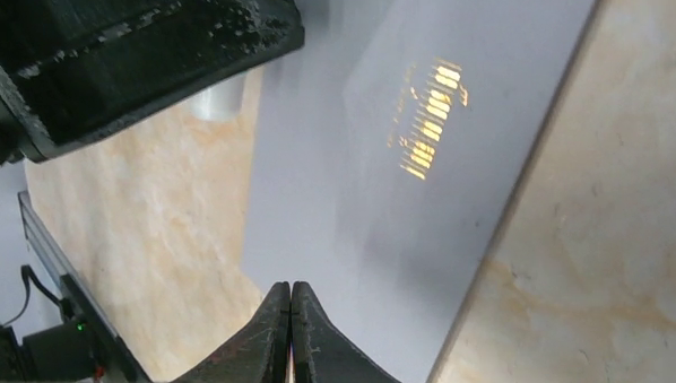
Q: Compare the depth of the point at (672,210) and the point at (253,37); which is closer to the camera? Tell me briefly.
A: Should be the point at (672,210).
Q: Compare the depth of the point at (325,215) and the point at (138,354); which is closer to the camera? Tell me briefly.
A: Should be the point at (325,215).
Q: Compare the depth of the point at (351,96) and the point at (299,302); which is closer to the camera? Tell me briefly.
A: Should be the point at (299,302).
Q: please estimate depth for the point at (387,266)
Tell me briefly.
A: 16.5 cm.
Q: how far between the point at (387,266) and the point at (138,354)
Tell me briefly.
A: roughly 32.8 cm
